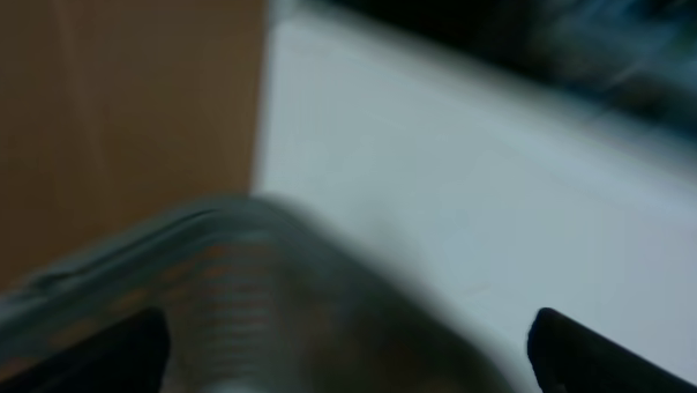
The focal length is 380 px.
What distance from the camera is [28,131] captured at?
29.3 cm

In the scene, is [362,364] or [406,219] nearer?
[362,364]

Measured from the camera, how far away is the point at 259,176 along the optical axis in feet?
1.76

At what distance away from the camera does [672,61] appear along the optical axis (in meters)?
0.27

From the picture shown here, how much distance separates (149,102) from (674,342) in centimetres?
51.9

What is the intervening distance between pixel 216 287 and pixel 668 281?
1.247 ft

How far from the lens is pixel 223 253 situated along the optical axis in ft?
1.02

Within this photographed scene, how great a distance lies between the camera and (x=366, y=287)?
27.2 centimetres

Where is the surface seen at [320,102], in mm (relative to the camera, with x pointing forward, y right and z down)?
(428, -32, -107)

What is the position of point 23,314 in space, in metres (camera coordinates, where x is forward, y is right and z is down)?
(0.212, -0.188, 0.068)

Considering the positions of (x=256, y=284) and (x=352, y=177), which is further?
(x=352, y=177)

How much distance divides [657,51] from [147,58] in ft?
1.34

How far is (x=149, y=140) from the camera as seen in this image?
37.5 cm

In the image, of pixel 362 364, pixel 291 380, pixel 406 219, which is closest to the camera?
pixel 362 364

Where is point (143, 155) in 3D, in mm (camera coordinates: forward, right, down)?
(380, -210, -42)

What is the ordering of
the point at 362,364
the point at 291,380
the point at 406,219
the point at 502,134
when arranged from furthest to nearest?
the point at 406,219
the point at 291,380
the point at 502,134
the point at 362,364

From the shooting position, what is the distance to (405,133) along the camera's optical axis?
0.39 m

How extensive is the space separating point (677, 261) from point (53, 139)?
51.8cm

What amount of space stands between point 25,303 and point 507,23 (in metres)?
0.39

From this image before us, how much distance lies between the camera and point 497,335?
1.392 ft

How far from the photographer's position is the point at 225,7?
0.36m

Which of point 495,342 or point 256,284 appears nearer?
point 256,284

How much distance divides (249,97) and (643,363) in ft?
1.45
